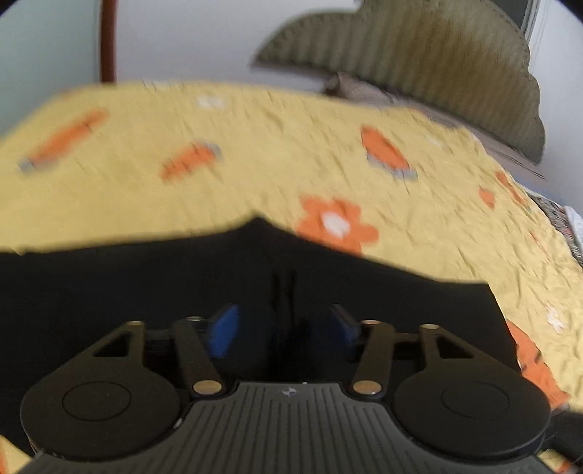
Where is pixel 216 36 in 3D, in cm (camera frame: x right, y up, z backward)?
(-32.5, 93.2, -91.4)

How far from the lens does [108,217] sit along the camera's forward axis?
0.223 m

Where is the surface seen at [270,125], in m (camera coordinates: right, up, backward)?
(-0.031, 0.199, -0.420)

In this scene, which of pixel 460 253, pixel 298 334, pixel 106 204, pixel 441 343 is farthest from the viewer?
pixel 460 253

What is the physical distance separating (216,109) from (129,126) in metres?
0.161

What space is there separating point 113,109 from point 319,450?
0.566m

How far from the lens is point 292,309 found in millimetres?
171

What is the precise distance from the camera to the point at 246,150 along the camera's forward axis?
0.349 meters

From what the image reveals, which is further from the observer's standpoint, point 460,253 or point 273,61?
point 273,61

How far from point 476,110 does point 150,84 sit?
157.1cm

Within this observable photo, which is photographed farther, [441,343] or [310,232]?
[310,232]

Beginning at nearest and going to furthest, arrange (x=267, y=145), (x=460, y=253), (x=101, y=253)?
1. (x=101, y=253)
2. (x=460, y=253)
3. (x=267, y=145)

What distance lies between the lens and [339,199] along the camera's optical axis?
1.028 ft

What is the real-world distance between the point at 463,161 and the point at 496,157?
57.5cm

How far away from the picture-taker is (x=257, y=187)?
296 millimetres

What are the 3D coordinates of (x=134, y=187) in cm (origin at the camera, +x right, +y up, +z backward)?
(-16.9, 6.4, -25.8)

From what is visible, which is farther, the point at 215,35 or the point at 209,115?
the point at 215,35

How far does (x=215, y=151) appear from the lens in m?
0.332

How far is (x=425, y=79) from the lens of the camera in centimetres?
102.7

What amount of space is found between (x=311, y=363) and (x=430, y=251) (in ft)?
0.706

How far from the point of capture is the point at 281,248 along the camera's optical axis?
0.206m

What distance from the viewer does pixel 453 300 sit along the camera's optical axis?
0.205 metres

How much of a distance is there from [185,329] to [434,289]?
0.205m
